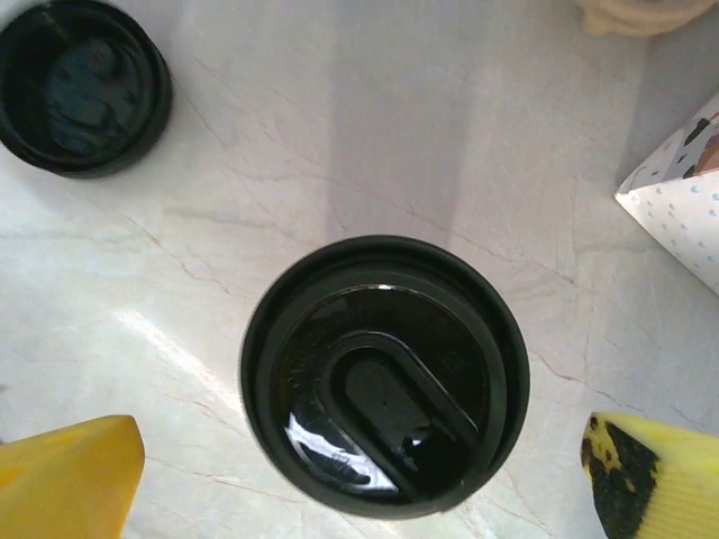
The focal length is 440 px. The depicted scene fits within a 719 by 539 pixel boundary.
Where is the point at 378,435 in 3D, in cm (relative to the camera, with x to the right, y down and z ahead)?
(0.7, 4.7, 12.5)

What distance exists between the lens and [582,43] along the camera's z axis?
24.4 centimetres

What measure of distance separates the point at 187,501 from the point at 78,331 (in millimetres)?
117

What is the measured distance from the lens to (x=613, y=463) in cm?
8.2

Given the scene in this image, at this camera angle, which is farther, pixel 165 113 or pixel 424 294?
pixel 165 113

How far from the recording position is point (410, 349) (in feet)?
0.41

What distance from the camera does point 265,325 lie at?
0.13 meters

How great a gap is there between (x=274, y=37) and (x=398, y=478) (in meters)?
0.24

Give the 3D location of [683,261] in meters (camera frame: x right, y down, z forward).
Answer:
(0.177, -0.005, 0.235)

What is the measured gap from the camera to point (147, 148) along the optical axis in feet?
0.77

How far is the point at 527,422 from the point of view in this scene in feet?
0.81

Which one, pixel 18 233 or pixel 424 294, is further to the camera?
pixel 18 233

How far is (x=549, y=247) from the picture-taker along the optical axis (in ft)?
0.81

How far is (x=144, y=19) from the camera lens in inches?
9.94

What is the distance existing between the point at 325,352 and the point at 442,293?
37 millimetres

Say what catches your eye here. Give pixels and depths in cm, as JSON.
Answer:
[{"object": "takeout coffee", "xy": [384, 376], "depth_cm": 12.6}]

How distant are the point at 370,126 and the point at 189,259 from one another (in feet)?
0.42

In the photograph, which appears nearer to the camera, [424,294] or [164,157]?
[424,294]
